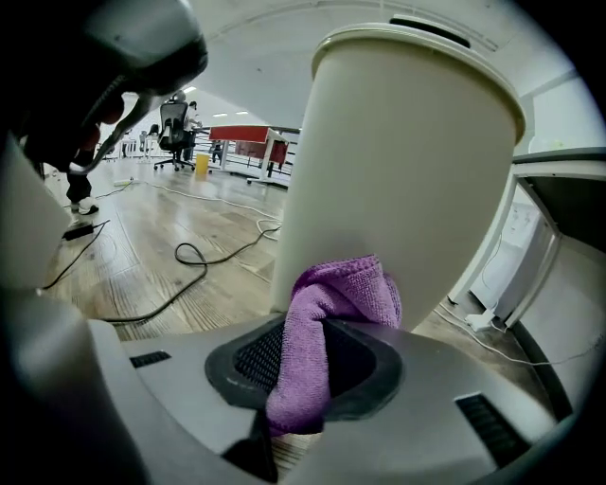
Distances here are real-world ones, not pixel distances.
Kindly provide the distance between the spot at (x=251, y=183) and the spot at (x=238, y=128). No need to be exact. -> approx 81 centimeters
Is the spot at (x=247, y=341) more in the foreground than the spot at (x=423, y=323)? (Y/N) -> Y.
Estimate depth: the spot at (x=222, y=267). No need to be exact. -> The camera is 33 centimeters from the spot at (x=222, y=267).
In terms of distance from the camera, does the spot at (x=209, y=296) exceed the spot at (x=238, y=128)? (Y/N) -> N.
Is the spot at (x=251, y=183) nearer to the camera than the spot at (x=222, y=229), or the other way round? -> The spot at (x=222, y=229) is closest.
Taking depth into account, what's the distance between the spot at (x=423, y=323) and the spot at (x=222, y=229)? No need to be exact. -> I get 75 centimeters.
